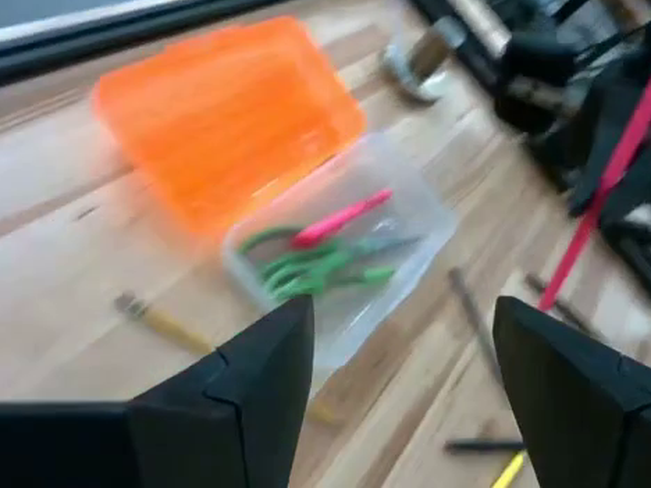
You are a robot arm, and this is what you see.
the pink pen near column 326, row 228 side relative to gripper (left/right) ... Left.
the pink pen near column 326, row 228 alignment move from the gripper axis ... Left by 5.0 centimeters / down by 6.7 centimeters.
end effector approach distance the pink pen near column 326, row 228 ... 27.6 centimeters.
